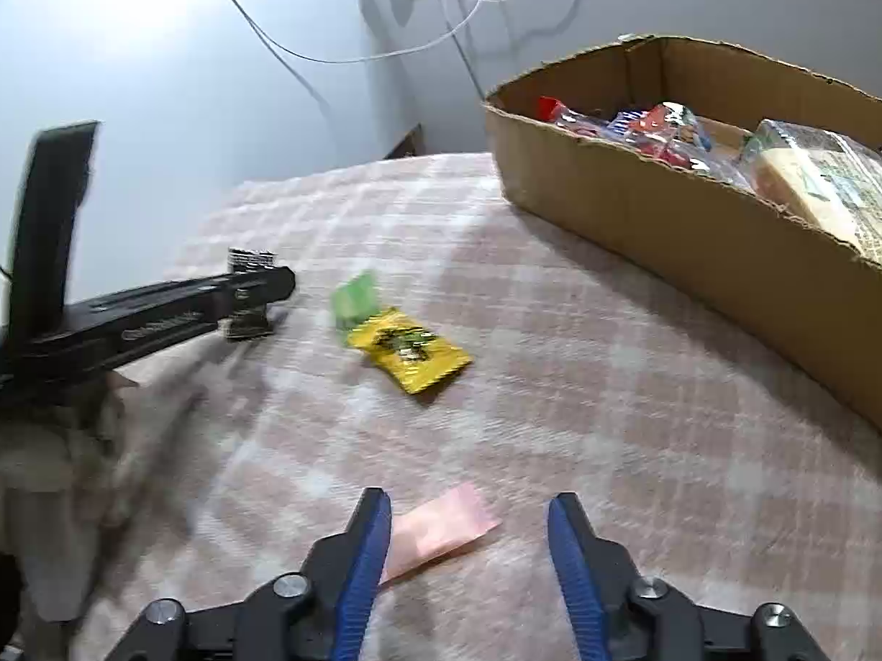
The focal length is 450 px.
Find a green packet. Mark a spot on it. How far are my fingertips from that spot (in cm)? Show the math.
Where the fingertips would meet: pixel (468, 511), depth ~ 12.9 cm
Green packet: pixel (356, 300), depth ~ 20.5 cm
Forward = object depth - fingertip depth = 20.5 - 12.9 = 7.6 cm
Right of the fingertips ~ -5.3 cm
Down from the fingertips ~ -7.9 cm
Distance = sqrt(forward**2 + right**2 + down**2) = sqrt(7.6**2 + (-5.3)**2 + (-7.9)**2) = 12.2 cm
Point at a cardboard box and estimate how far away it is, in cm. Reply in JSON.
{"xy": [704, 248], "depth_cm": 12.5}
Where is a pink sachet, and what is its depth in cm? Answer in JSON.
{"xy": [456, 518], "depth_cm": 13.5}
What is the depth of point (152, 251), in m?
0.33
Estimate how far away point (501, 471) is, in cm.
14.1
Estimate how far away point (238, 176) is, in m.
0.40
